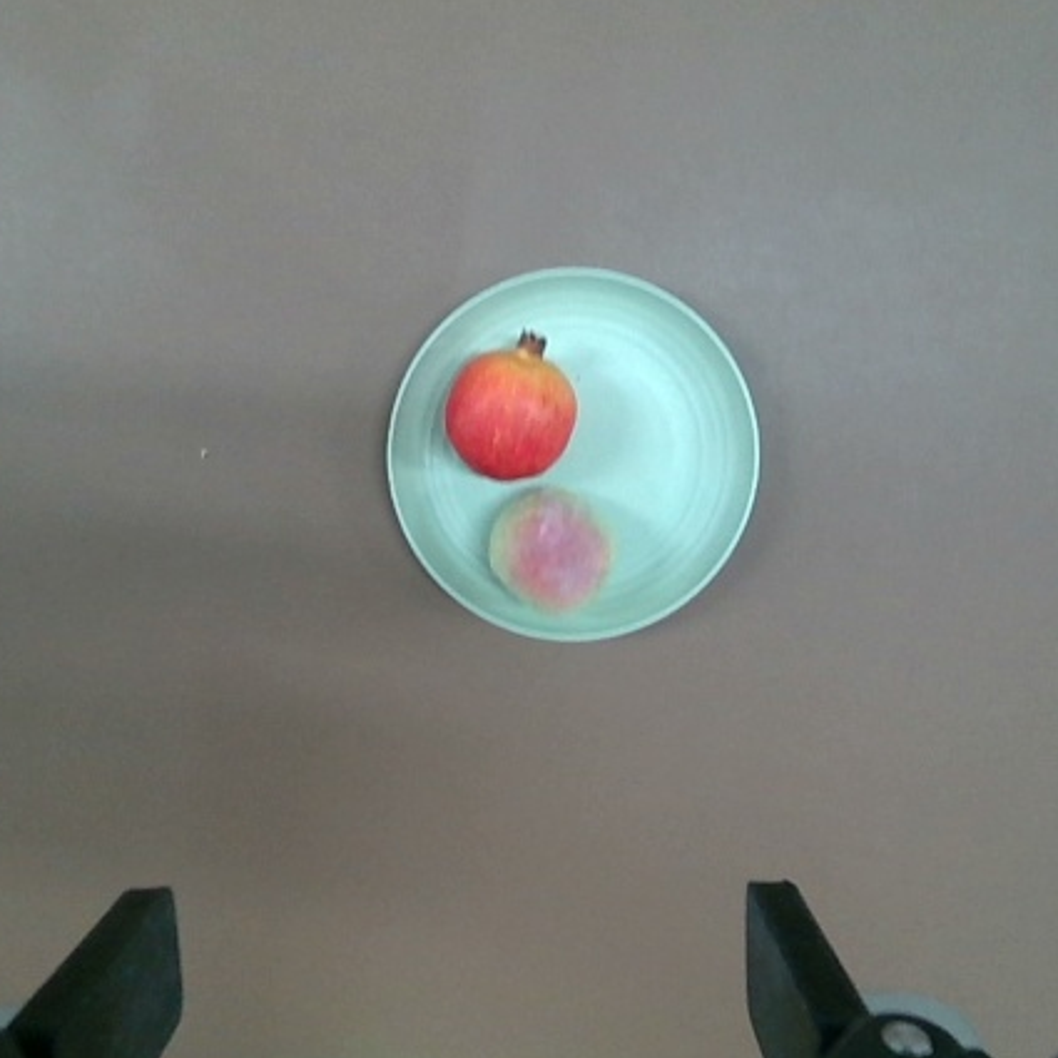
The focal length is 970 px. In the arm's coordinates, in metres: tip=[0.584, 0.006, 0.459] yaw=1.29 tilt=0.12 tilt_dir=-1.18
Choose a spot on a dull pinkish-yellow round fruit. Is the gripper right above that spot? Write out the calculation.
Dull pinkish-yellow round fruit: pixel (551, 548)
Where the gripper would land: (568, 519)
Offset right in the picture ~ -0.010 m
Offset up in the picture ~ -0.017 m
Picture right, in the arm's axes = (cos(yaw), sin(yaw)) = (cos(1.29), sin(1.29)) = (0.277, 0.961)
Picture up, in the arm's axes = (-sin(yaw), cos(yaw)) = (-0.961, 0.277)
Move = offset right * picture right + offset up * picture up = -0.010 * (0.277, 0.961) + (-0.017) * (-0.961, 0.277) = (0.014, -0.014) m
Goal = tip + move = (0.584, 0.006) + (0.014, -0.014) = (0.598, -0.008) m
Length of the move = sqrt(0.014**2 + (-0.014)**2) = 0.01980 m
Lined up (within 0.02 m)? 0.01980 < 0.02, so yes
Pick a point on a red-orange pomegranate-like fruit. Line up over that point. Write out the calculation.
Red-orange pomegranate-like fruit: pixel (511, 399)
Where the gripper would land: (568, 519)
Offset right in the picture ~ -0.031 m
Offset up in the picture ~ 0.070 m
Picture right, in the arm's axes = (cos(yaw), sin(yaw)) = (cos(1.29), sin(1.29)) = (0.277, 0.961)
Picture up, in the arm's axes = (-sin(yaw), cos(yaw)) = (-0.961, 0.277)
Move = offset right * picture right + offset up * picture up = -0.031 * (0.277, 0.961) + 0.070 * (-0.961, 0.277) = (-0.076, -0.010) m
Goal = tip + move = (0.584, 0.006) + (-0.076, -0.010) = (0.508, -0.004) m
Length of the move = sqrt((-0.076)**2 + (-0.010)**2) = 0.077 m
Lined up before the move (within 0.02 m)? 0.077 >= 0.02, so no
